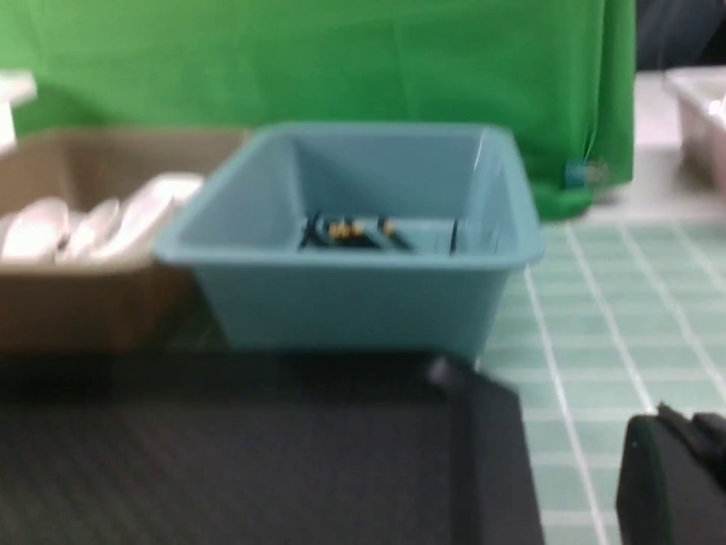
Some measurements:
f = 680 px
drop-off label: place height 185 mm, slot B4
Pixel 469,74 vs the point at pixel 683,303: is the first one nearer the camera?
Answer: No.
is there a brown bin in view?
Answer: yes, on the left
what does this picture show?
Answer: A blurry view of open plastic bins on a work surface in front of a green cloth.
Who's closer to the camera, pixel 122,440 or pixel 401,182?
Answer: pixel 122,440
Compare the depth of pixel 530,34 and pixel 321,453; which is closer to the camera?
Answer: pixel 321,453
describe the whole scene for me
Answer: Several open bins sit around a green surface with a white grid, with a bright green cloth hanging behind them. A blue bin in the middle holds some small dark items, and a brown bin to its left holds whitish objects. A black object fills the lower left, and the image is a bit blurry.
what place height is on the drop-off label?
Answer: 185 mm
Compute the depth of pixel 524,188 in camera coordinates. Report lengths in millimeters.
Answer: 471
